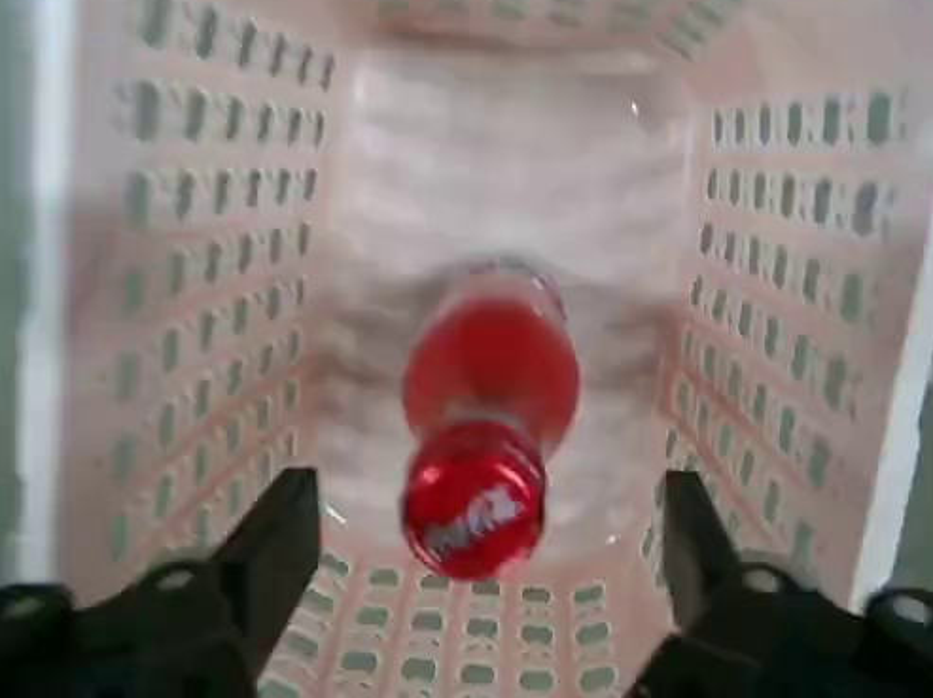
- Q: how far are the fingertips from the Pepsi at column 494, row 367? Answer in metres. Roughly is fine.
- Roughly 0.04 metres.
